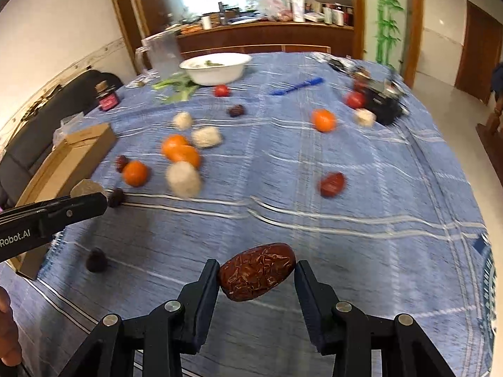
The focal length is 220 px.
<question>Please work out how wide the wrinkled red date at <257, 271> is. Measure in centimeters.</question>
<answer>It measures about 2.5 centimeters.</answer>
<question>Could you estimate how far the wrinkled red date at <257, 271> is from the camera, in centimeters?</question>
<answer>I'd say 10.6 centimeters.</answer>
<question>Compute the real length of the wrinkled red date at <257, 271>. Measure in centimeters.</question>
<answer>It's 4.3 centimeters long.</answer>
